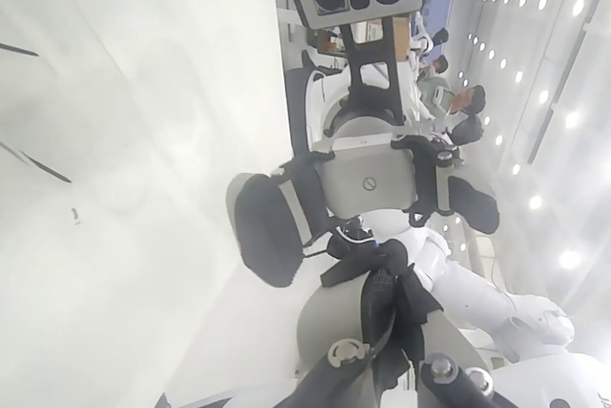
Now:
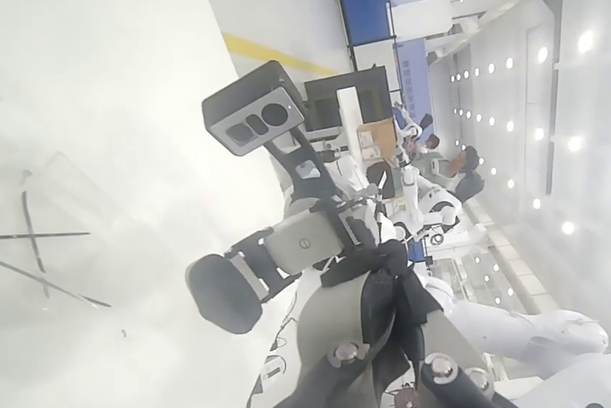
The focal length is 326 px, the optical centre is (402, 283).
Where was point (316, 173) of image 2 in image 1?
[384, 82]
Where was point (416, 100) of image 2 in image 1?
[432, 5]
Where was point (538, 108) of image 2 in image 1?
[553, 67]
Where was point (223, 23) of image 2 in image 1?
out of view
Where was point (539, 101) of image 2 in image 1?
[556, 60]
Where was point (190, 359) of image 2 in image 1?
[154, 262]
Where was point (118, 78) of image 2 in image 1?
out of view
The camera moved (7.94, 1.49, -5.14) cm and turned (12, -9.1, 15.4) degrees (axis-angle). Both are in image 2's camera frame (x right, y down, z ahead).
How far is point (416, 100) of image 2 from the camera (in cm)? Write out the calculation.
In image 1: (432, 5)
Lens distortion: small
With the camera's turn undone = (432, 5) rotated by (-12, 9.1, -15.4) degrees = (419, 99)
Disparity in x = 419 - 416 = 3 px, too small to triangulate
Depth ~ 583.1 cm
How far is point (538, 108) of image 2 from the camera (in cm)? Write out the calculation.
In image 1: (553, 67)
Lens distortion: small
With the camera's turn undone = (553, 67) rotated by (-12, 9.1, -15.4) degrees = (544, 107)
Disparity in x = 544 - 538 = 6 px, too small to triangulate
Depth ~ 591.8 cm
